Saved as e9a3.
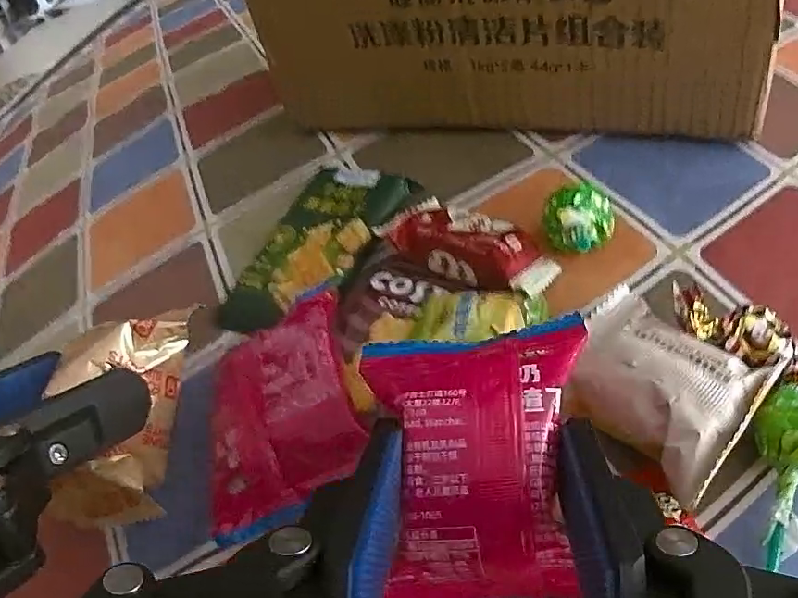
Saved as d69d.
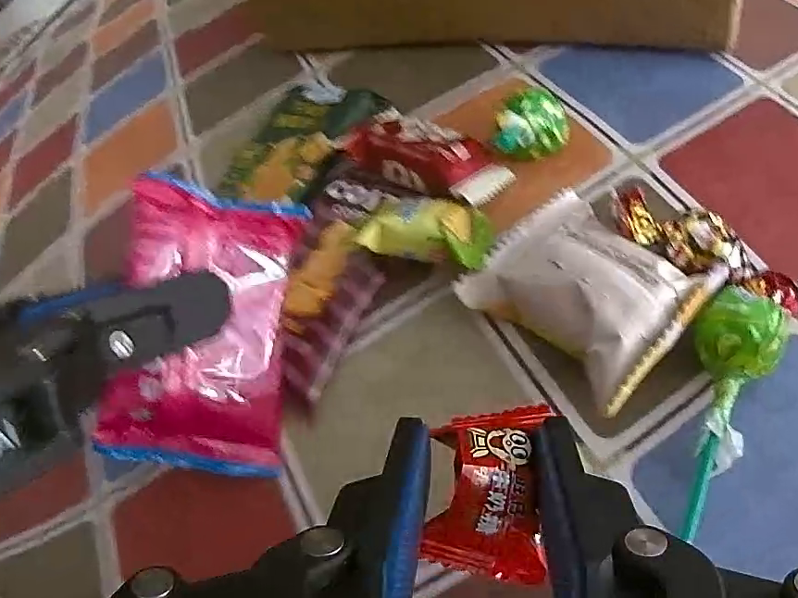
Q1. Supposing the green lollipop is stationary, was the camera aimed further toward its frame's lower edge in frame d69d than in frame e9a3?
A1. yes

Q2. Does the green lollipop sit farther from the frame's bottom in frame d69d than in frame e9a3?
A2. yes

